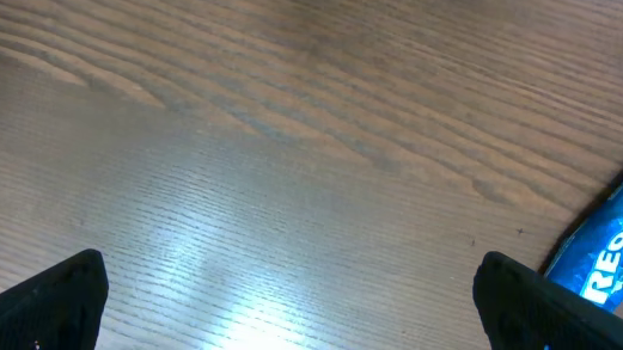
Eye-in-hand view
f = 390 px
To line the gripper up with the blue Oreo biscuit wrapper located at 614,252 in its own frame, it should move 0.236m to the right and 0.126m down.
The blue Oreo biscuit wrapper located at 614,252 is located 0.303m from the end effector's fingertips.
